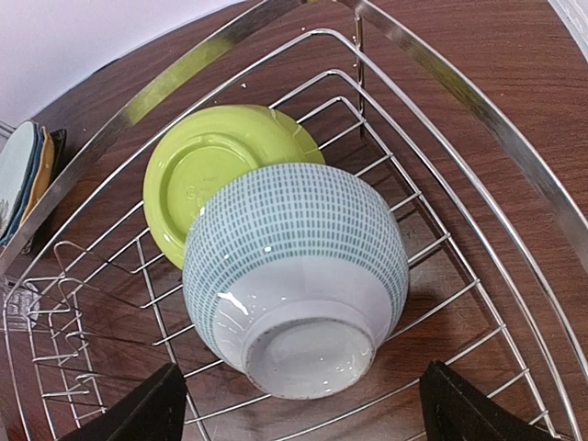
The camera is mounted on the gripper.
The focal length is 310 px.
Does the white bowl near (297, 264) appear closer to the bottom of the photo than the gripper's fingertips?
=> No.
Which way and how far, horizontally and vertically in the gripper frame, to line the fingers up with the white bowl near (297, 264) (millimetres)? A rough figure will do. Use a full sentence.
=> The sideways and vertical offset from the gripper's axis to the white bowl near (297, 264) is 2 mm to the left and 33 mm up.
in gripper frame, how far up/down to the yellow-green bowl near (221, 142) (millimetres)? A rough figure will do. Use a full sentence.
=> The gripper's vertical error to the yellow-green bowl near (221, 142), expressed in its own frame, is 63 mm up.
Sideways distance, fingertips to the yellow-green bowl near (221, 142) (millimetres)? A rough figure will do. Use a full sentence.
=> To be in line with the yellow-green bowl near (221, 142), the fingertips should slide 38 mm to the left.
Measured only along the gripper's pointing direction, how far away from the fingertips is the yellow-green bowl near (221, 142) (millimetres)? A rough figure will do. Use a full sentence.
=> In the gripper's forward direction, the gap from the tips to the yellow-green bowl near (221, 142) measures 80 mm.
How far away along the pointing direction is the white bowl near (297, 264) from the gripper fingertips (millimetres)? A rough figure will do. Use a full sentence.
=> Measured along the approach axis, the fingertips are short of the white bowl near (297, 264) by 23 mm.
